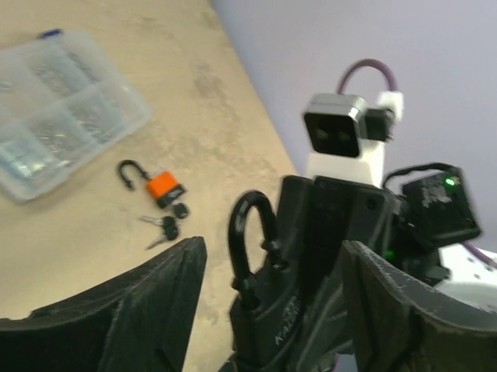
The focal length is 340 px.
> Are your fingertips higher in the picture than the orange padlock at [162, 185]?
No.
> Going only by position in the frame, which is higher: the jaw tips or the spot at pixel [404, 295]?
The jaw tips are higher in the frame.
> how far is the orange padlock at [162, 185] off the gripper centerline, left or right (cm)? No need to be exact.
That's 17 cm left.
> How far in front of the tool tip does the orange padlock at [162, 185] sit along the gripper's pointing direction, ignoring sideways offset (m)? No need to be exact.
I'd say 0.24 m.
